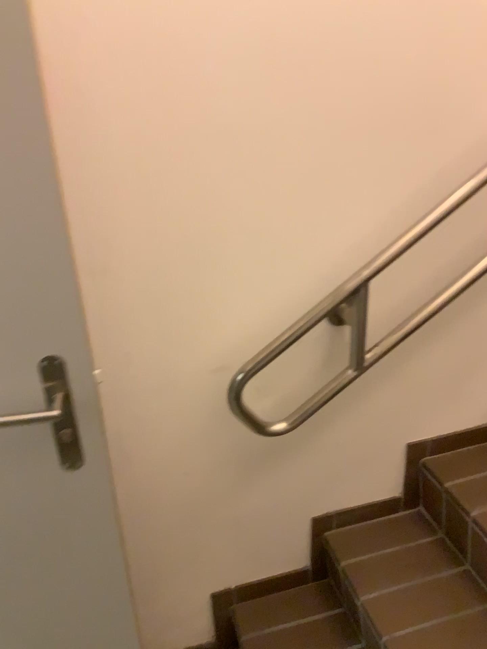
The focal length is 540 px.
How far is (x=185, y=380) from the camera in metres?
1.17

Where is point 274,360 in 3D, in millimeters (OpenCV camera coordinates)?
(71, 96, 1220)

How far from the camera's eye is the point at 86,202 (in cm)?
97

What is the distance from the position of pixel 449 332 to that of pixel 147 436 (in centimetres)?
77

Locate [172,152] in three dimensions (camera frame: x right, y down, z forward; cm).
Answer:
(-13, -30, 98)

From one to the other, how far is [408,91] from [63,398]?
0.87 m

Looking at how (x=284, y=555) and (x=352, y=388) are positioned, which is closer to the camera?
(x=352, y=388)

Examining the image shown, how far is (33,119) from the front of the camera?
0.74 meters

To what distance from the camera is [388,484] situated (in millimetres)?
1486

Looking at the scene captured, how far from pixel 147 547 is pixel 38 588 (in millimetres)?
312

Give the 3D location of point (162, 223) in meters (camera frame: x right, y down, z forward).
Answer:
(-0.15, -0.18, 1.03)

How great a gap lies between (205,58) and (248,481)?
0.94 meters

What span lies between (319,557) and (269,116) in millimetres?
1112

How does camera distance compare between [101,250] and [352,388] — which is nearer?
[101,250]

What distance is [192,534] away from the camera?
1351 millimetres

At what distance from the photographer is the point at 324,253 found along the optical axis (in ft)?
3.79

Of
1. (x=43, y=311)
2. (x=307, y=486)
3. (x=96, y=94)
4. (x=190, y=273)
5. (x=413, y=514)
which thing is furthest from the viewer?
(x=413, y=514)

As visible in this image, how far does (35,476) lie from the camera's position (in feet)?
3.21

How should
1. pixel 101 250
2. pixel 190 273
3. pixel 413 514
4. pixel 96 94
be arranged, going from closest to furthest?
pixel 96 94 < pixel 101 250 < pixel 190 273 < pixel 413 514

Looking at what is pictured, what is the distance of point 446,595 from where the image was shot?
128 centimetres

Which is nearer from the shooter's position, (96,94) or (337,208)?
(96,94)

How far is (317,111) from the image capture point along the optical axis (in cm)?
103

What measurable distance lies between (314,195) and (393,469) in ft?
2.63
